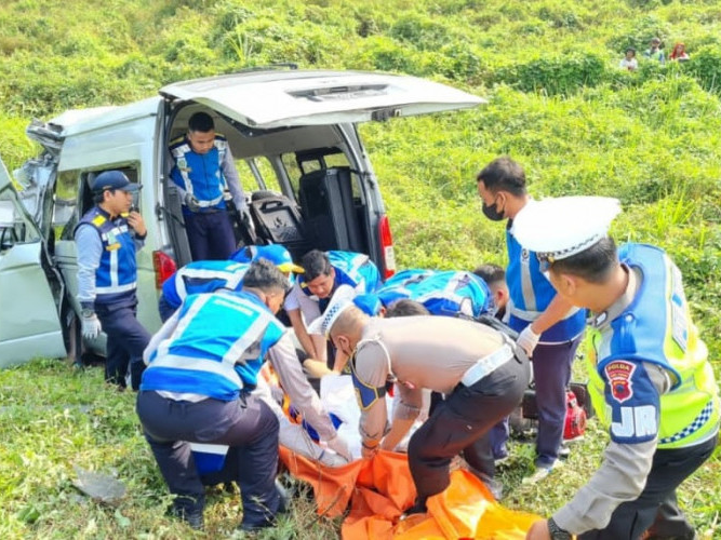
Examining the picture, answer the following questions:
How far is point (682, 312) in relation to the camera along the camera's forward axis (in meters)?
2.25

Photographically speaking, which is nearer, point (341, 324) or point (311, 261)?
point (341, 324)

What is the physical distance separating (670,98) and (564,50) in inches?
178

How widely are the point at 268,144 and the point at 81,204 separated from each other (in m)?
1.70

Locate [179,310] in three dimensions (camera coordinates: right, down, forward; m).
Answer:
(-0.82, 0.18, 3.28)

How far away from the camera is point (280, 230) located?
569 centimetres

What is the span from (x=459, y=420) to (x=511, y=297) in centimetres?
97

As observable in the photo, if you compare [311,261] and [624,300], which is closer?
[624,300]

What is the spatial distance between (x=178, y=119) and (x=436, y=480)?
3.53 m

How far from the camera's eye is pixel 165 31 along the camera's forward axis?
17.7 meters

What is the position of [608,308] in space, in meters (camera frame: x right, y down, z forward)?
(0.75, 0.12, 2.20)

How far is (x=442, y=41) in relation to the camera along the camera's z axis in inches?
680

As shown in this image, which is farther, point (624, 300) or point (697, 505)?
point (697, 505)

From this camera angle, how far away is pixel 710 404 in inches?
91.3

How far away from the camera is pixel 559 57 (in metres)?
13.8

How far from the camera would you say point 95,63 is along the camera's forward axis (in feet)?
48.6

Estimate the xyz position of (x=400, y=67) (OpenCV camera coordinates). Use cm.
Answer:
(80, -408, 1449)

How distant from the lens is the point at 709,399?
7.53ft

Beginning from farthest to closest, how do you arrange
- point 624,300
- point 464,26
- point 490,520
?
point 464,26 → point 490,520 → point 624,300

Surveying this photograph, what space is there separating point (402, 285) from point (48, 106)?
35.6 feet

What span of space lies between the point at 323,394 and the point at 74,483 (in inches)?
51.5

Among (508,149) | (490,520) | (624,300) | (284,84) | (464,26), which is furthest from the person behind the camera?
(464,26)

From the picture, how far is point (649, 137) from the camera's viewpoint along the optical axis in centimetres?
993
